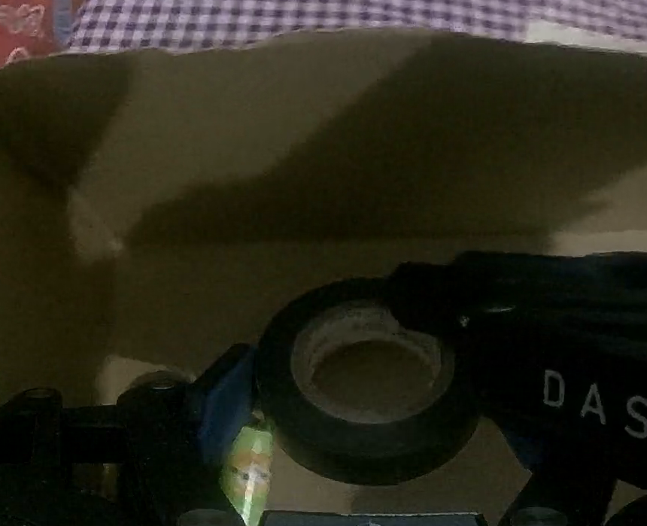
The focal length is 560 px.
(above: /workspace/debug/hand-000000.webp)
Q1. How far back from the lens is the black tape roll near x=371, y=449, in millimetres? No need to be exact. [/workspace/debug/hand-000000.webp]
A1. Judging by eye, the black tape roll near x=371, y=449 is 132 mm from the camera.

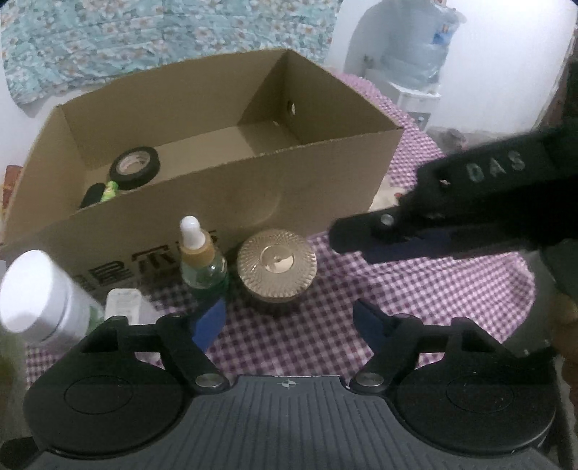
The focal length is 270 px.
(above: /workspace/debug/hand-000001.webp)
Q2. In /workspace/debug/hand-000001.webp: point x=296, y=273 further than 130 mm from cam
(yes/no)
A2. Yes.

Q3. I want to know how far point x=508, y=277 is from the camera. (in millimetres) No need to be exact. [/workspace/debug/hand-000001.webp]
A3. Measured from the camera, point x=508, y=277 is 231 mm away.

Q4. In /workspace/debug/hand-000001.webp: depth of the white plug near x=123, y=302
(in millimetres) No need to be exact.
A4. The camera is separated from the white plug near x=123, y=302 by 145 mm.

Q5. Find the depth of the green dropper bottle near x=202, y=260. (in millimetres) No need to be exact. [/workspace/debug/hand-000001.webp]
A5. From where the picture was taken, the green dropper bottle near x=202, y=260 is about 143 mm away.

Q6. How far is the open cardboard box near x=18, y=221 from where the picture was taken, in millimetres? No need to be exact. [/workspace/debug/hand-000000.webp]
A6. The open cardboard box near x=18, y=221 sits 123 mm from the camera.

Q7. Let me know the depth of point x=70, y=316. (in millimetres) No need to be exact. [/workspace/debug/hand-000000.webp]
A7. In camera coordinates, point x=70, y=316 has a depth of 151 mm.

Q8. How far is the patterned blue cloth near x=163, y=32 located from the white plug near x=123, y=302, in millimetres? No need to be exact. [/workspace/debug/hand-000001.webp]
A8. In the real scene, the patterned blue cloth near x=163, y=32 and the white plug near x=123, y=302 are separated by 862 mm, point to point.

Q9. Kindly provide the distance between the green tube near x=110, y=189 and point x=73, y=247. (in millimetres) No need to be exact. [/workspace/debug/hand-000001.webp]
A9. The distance separating the green tube near x=110, y=189 and point x=73, y=247 is roughly 142 mm.

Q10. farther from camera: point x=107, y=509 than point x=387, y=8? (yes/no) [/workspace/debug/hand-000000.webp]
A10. No.

